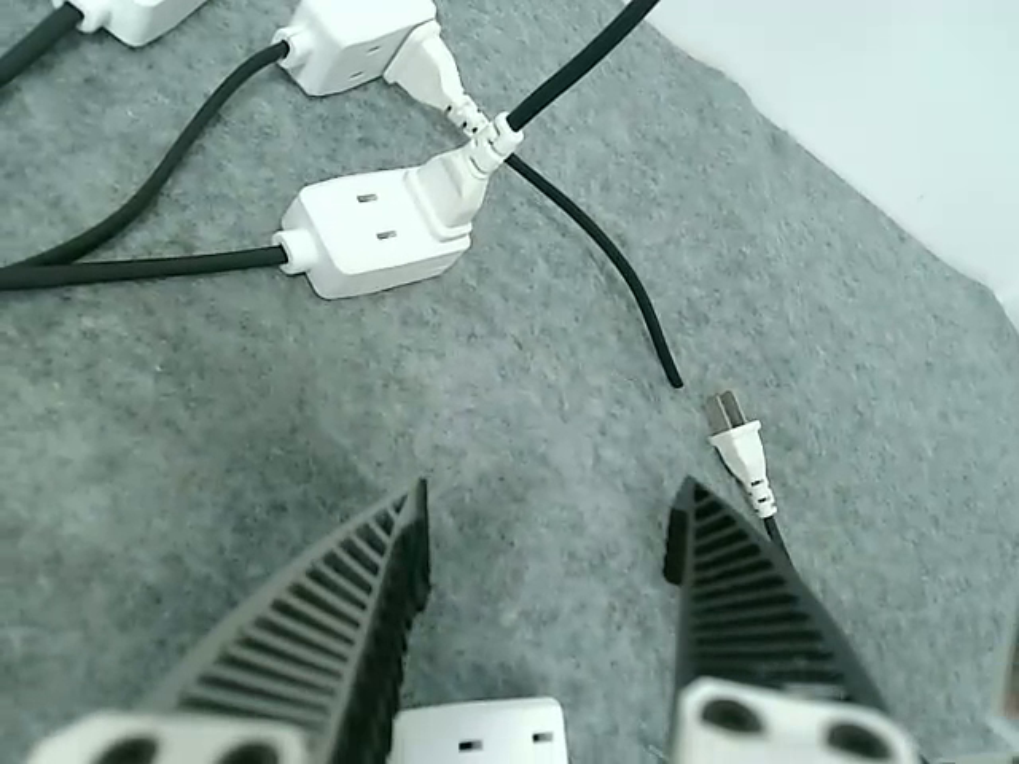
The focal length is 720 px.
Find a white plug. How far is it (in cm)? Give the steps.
Pixel: (373, 231)
Endpoints: (390, 171), (428, 275)
Apparent size = sqrt((428 - 390)^2 + (275 - 171)^2) = 111 px
Actual size ≈ 2.7 cm
Distance from the camera = focal length * actual size / apparent size = 720 * 2.7 / 111 = 17.5 cm
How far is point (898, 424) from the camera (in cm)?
31.5
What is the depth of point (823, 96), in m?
0.358
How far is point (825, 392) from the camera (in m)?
0.284
